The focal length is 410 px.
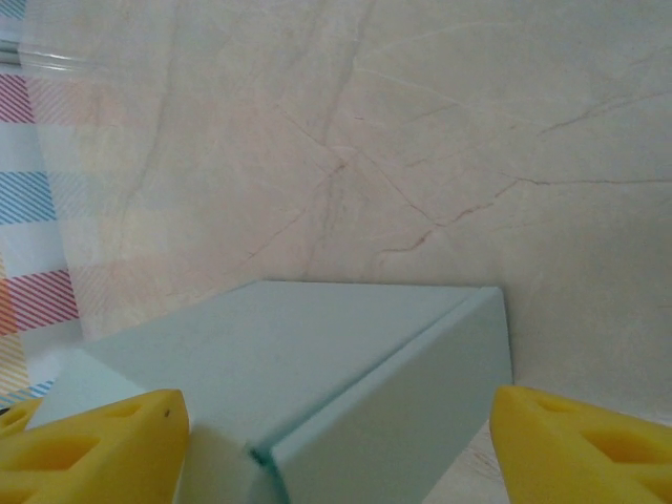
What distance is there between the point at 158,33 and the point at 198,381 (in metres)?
0.293

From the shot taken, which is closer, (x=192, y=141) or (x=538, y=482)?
(x=538, y=482)

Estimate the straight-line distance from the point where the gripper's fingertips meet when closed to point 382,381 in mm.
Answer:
14

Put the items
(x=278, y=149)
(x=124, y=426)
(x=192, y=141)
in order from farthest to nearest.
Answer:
(x=192, y=141), (x=278, y=149), (x=124, y=426)

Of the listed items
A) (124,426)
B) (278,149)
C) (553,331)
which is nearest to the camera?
(124,426)

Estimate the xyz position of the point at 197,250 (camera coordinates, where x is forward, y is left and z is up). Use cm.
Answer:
(31.6, 10.2, 0.2)

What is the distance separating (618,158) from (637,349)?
0.057m

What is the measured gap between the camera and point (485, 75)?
141 mm

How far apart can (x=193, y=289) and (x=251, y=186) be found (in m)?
0.123

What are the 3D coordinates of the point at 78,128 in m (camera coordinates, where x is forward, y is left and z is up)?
(0.495, 0.306, 0.151)

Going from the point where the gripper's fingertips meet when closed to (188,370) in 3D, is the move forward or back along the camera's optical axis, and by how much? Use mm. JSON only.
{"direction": "forward", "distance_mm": 37}

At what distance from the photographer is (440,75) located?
153 millimetres

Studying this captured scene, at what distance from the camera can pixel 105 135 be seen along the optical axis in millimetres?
430

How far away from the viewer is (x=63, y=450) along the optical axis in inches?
2.88

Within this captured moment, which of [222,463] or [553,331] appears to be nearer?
[222,463]

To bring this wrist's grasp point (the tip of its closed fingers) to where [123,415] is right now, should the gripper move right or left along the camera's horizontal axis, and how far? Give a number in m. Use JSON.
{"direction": "left", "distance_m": 0.042}

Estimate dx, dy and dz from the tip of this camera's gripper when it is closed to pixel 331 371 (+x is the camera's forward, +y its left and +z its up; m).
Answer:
(0.015, 0.001, 0.004)

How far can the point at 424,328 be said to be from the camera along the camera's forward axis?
0.409 ft

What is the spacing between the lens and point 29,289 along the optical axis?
662mm

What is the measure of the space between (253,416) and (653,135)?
127 millimetres

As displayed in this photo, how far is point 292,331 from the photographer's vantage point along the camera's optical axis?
0.480 ft

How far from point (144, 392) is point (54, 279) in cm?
69.7

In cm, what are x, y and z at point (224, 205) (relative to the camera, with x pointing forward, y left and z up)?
(27.8, 7.2, 3.3)

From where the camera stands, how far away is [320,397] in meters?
0.095

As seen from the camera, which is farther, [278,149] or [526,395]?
[278,149]

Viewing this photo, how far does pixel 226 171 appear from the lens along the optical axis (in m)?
0.270

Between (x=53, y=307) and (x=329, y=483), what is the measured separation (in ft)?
2.458
